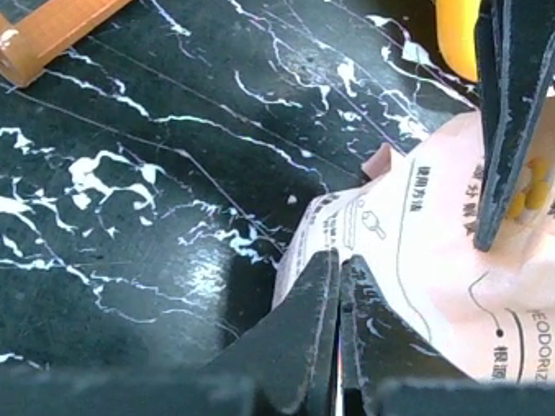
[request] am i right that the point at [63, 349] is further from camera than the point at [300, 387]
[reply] Yes.
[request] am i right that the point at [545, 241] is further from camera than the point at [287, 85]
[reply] No.
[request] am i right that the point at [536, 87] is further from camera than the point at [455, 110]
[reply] No.
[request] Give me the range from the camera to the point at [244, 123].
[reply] 34.2 centimeters.
